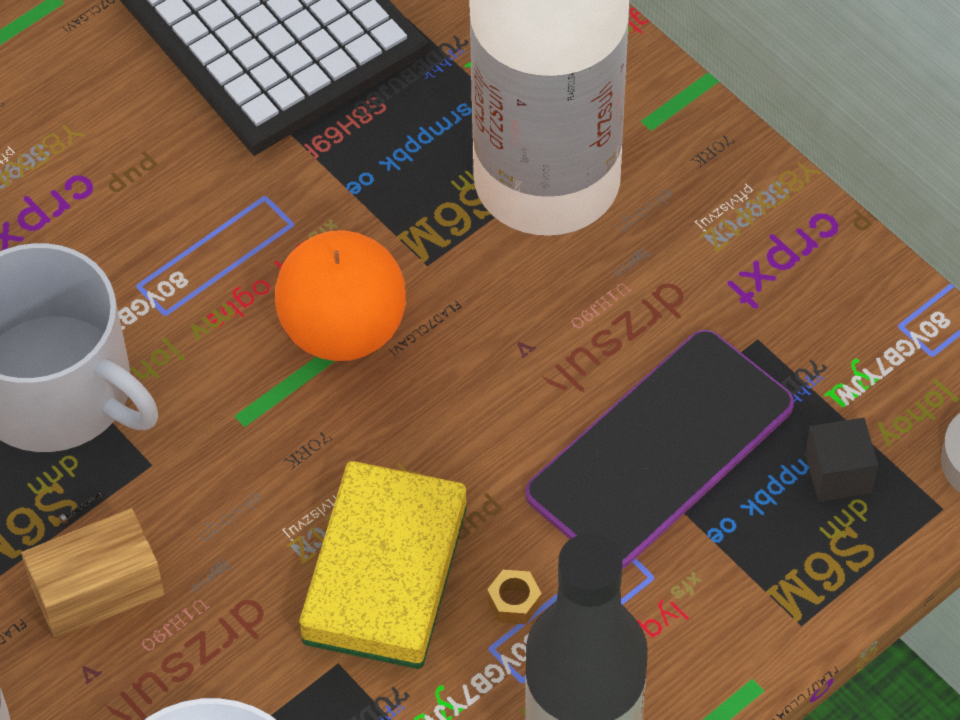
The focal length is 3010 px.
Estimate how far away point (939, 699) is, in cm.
245.2
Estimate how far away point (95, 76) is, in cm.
184.3
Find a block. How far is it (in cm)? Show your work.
Location: (93, 573)
Edge pixels: (36, 596), (150, 549)
Size in pixels = sqrt((150 - 36)^2 + (596 - 549)^2) = 123 px
Physical size: about 6.5 cm
Depth = focal length * physical size / size in pixels = 3010 * 6.5 / 123 = 159.1 cm
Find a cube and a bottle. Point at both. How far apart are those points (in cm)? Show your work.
Cube: pixel (841, 459), depth: about 165.8 cm
Bottle: pixel (586, 642), depth: about 143.7 cm
Gap in the image plane: about 16.9 cm
Depth gap = 165.8 - 143.7 = 22.1 cm
Distance = sqrt(gap in the image plane^2 + depth gap^2) = sqrt(16.9^2 + 22.1^2) = 27.8 cm
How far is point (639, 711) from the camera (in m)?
1.508
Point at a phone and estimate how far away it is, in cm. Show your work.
Location: (661, 446)
Edge pixels: (616, 402), (703, 495)
Size in pixels = sqrt((703 - 616)^2 + (495 - 402)^2) = 127 px
Physical size: about 7.5 cm
Depth = focal length * physical size / size in pixels = 3010 * 7.5 / 127 = 177.8 cm
